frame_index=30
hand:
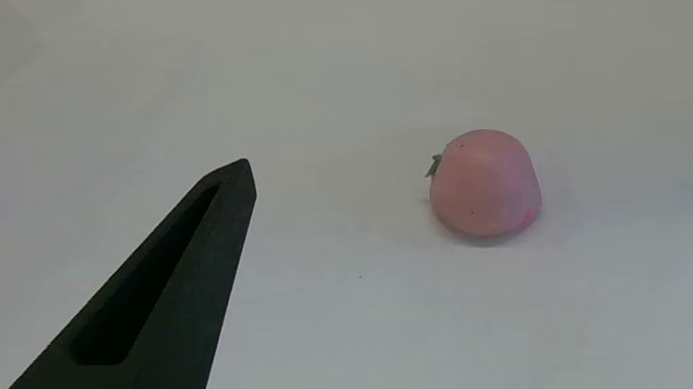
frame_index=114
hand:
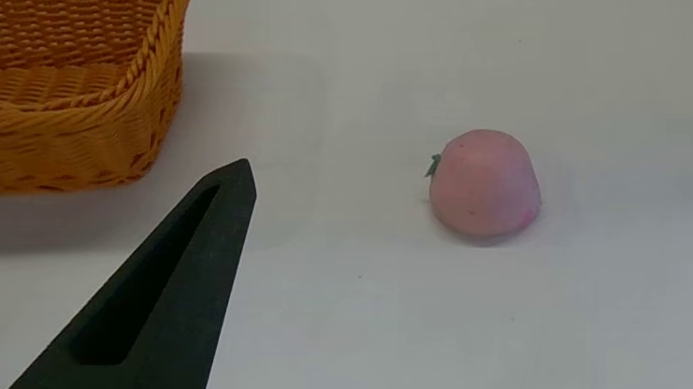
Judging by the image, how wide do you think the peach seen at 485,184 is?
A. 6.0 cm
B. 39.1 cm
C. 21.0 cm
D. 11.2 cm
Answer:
A
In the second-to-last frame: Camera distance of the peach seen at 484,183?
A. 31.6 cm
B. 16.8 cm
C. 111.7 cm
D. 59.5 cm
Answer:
A
